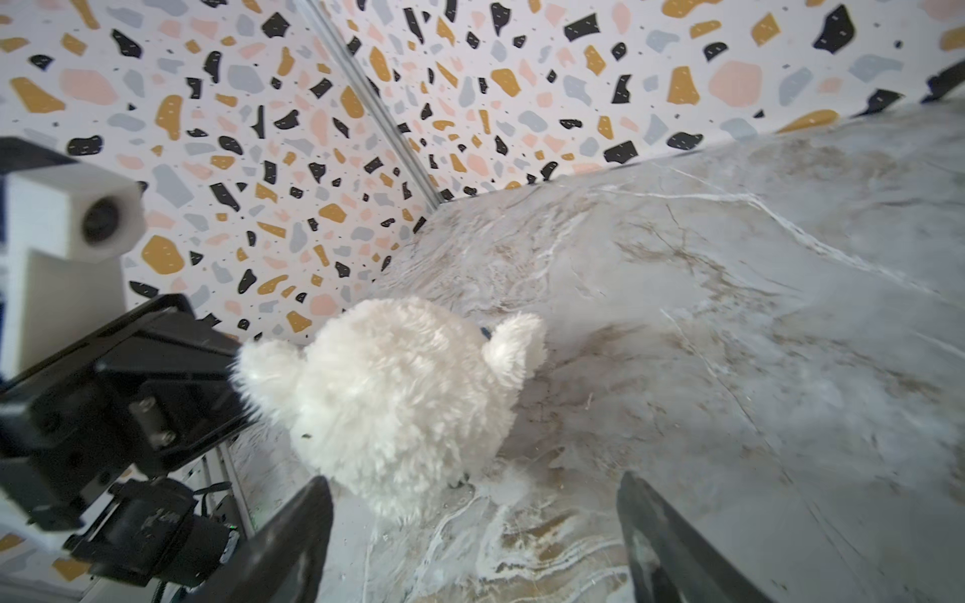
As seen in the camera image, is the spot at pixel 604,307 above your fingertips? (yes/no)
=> yes
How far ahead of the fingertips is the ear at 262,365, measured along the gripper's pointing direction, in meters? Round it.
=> 0.06
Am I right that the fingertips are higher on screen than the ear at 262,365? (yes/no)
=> no
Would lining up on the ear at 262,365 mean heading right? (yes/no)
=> no
